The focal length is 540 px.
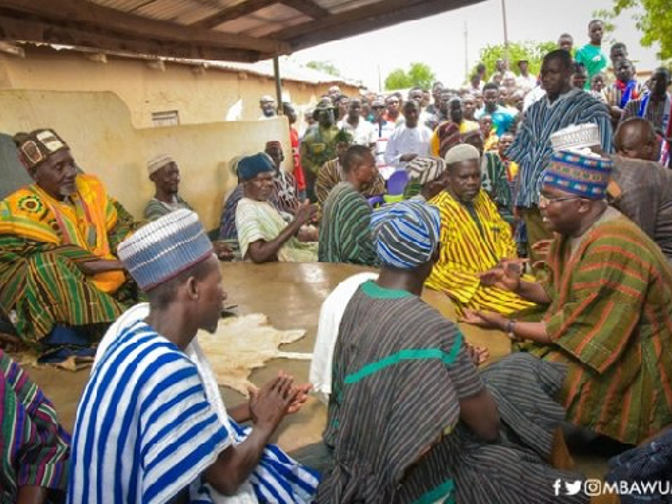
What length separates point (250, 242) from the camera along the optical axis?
4.75 meters

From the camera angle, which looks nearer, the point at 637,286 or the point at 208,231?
the point at 637,286

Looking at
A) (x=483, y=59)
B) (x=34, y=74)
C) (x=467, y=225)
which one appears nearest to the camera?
(x=467, y=225)

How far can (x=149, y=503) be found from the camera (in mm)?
1492

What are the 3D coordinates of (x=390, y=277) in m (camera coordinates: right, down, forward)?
(0.20, 0.10, 2.04)

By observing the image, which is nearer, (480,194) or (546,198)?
(546,198)

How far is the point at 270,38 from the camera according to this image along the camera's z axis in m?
7.13

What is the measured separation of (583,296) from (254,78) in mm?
11922

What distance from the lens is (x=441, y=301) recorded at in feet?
12.5

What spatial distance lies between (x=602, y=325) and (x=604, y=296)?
0.44ft

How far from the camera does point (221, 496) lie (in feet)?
5.60

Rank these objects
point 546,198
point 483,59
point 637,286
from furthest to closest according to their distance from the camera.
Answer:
point 483,59 → point 546,198 → point 637,286

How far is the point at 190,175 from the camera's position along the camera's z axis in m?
6.38

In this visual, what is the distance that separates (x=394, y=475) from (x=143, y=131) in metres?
4.78

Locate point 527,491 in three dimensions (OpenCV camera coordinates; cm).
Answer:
(67, 84, 191)

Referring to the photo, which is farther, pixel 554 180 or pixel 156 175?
pixel 156 175

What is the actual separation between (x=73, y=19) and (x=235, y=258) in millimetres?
2504

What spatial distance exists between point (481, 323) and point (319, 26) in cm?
487

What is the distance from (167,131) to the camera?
19.6 feet

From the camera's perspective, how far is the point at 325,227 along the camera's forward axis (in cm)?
450

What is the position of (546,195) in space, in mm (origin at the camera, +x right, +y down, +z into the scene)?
(1106, -297, 2858)

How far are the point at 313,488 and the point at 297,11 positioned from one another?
5.40 meters

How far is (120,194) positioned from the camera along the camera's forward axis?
5.14 metres
